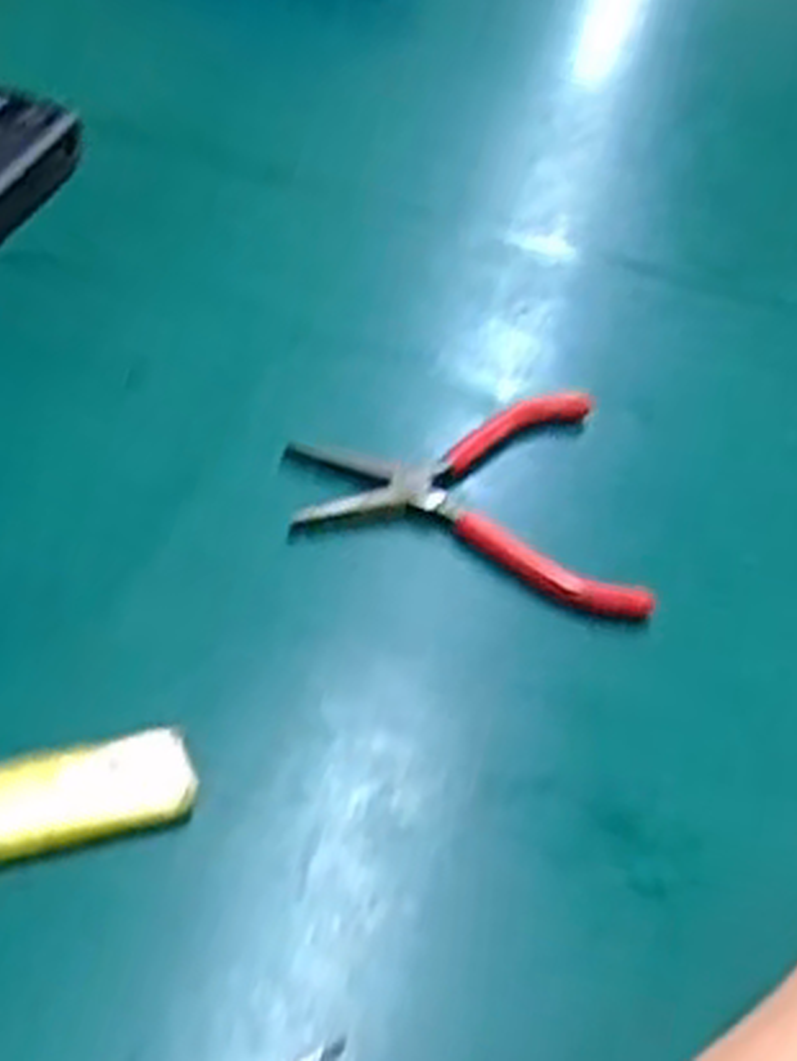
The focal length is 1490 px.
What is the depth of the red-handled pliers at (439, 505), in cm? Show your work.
Opposite edges: (287, 446), (654, 608)
Physical span across the line of sight ≈ 13.7 cm
Apparent span = √((654 − 287)² + (608 − 446)²) = 401 px
Distance from the camera = focal length × physical span ÷ apparent span = 1490 × 13.7 ÷ 401 = 50.9 cm
